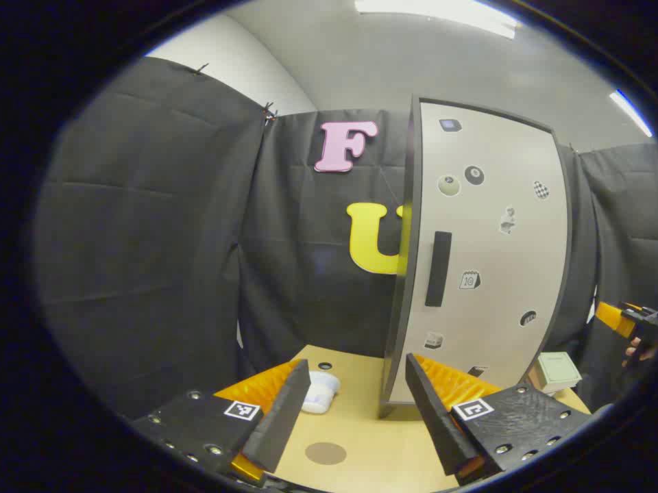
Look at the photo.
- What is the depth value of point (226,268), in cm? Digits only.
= 91.0
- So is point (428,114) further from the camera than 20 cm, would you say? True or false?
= true
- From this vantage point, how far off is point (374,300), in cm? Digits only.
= 87.2
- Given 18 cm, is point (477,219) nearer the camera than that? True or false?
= false
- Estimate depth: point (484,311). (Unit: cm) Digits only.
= 32.1
